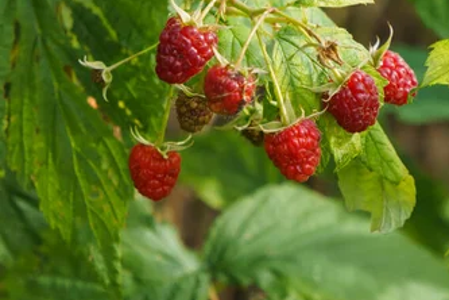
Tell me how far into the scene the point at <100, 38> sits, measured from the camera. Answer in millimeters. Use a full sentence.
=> Relative to the camera, the point at <100, 38> sits at a depth of 483 millimeters.
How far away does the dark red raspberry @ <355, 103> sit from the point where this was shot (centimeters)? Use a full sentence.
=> Looking through the camera, the dark red raspberry @ <355, 103> is about 40.8 centimeters away.
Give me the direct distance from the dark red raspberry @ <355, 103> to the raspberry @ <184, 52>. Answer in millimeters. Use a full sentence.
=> The distance from the dark red raspberry @ <355, 103> to the raspberry @ <184, 52> is 49 millimeters.
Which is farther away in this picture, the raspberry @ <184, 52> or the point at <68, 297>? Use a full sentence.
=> Of the raspberry @ <184, 52> and the point at <68, 297>, the more distant from the viewpoint is the point at <68, 297>.
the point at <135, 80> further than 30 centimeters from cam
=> yes
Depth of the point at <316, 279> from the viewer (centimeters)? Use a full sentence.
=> Along the camera's viewing axis, the point at <316, 279> is 64.1 centimeters out.
